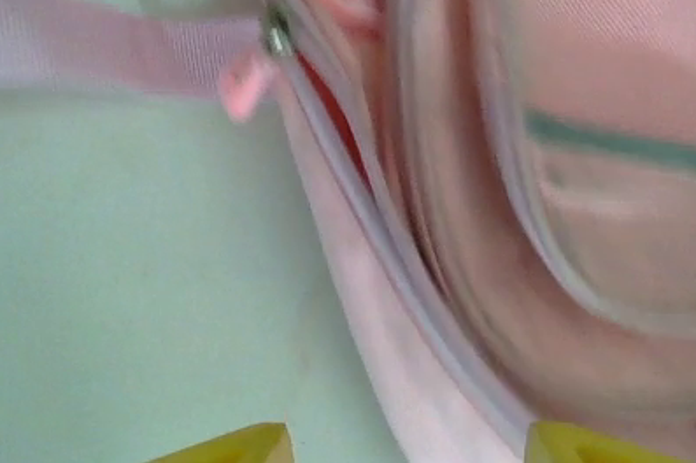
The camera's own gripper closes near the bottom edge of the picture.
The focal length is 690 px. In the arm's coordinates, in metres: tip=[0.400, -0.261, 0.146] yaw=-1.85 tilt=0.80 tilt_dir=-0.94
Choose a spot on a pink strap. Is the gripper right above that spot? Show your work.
Pink strap: at (44, 44)
Where the gripper would land: (180, 381)
Gap right in the image: about -0.041 m
Gap up in the image: about 0.093 m
Image right, in the arm's axes = (cos(yaw), sin(yaw)) = (cos(-1.85), sin(-1.85)) = (-0.276, -0.961)
Image up, in the arm's axes = (-sin(yaw), cos(yaw)) = (0.961, -0.276)
Move = gap right * image right + gap up * image up = -0.041 * (-0.276, -0.961) + 0.093 * (0.961, -0.276) = (0.101, 0.014) m
Goal = tip + move = (0.400, -0.261) + (0.101, 0.014) = (0.501, -0.247) m
Length of the move = sqrt(0.101^2 + 0.014^2) = 0.102 m
Lined up (within 0.02 m)? 0.102 >= 0.02, so no
